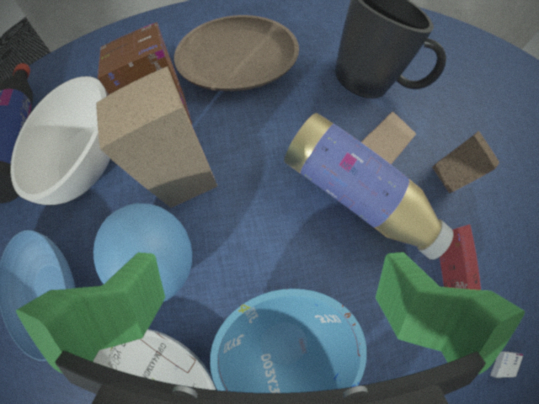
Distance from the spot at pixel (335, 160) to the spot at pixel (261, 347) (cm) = 14.2
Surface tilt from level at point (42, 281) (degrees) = 0
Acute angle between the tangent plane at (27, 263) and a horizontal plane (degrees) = 37
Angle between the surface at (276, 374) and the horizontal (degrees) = 44
